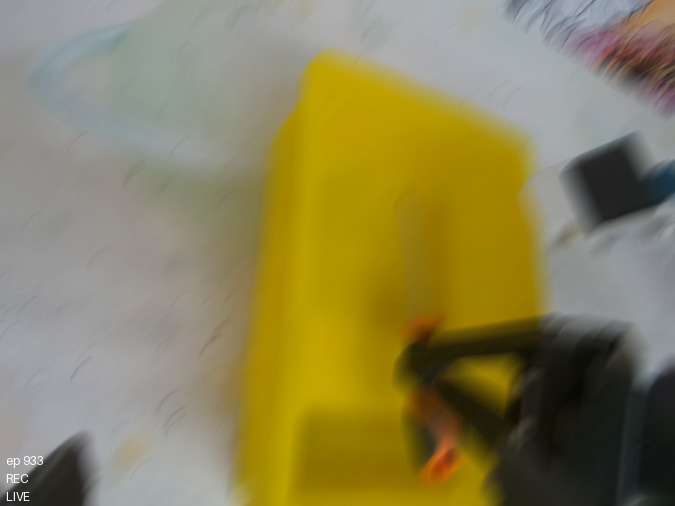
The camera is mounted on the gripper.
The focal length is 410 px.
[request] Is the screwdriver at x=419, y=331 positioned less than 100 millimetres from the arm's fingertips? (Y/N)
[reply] N
